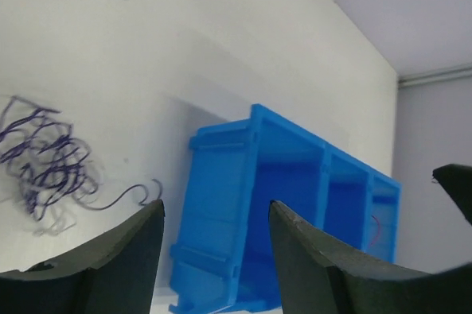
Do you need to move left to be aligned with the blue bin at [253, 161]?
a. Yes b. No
b

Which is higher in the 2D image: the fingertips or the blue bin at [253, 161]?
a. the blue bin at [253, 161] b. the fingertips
a

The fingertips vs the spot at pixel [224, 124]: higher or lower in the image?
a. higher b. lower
b

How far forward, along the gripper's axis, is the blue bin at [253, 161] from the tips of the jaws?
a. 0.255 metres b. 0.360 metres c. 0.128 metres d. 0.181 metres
c

